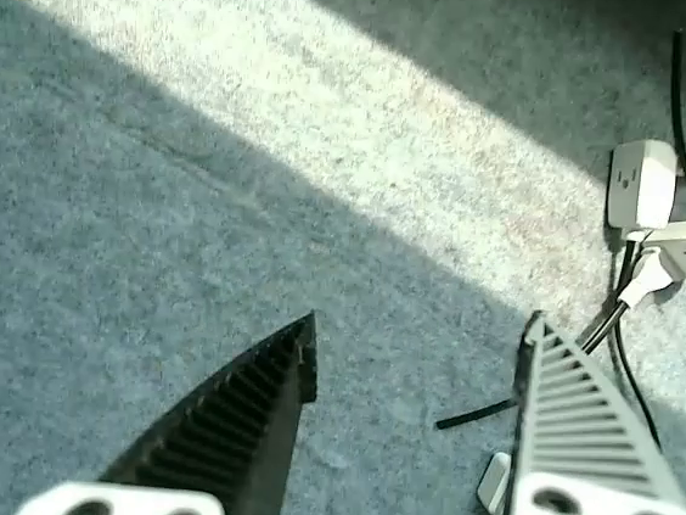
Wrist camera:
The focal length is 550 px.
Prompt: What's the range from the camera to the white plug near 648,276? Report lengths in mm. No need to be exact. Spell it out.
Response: Three hundred one millimetres.

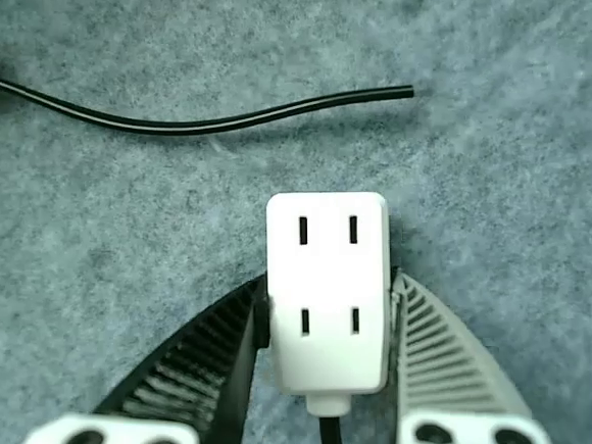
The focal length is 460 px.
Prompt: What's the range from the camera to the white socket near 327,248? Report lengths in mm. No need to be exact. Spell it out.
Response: One hundred fourteen millimetres.

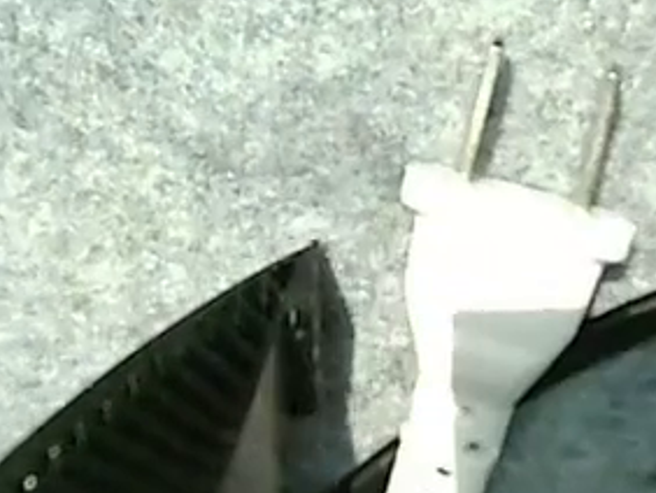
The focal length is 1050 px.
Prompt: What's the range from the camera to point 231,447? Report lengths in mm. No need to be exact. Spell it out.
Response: One hundred two millimetres.

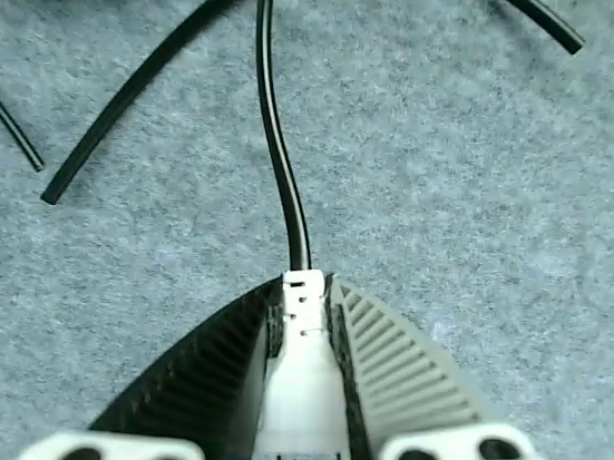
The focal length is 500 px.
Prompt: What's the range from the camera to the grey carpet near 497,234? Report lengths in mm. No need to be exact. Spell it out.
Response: One hundred eighty-nine millimetres.

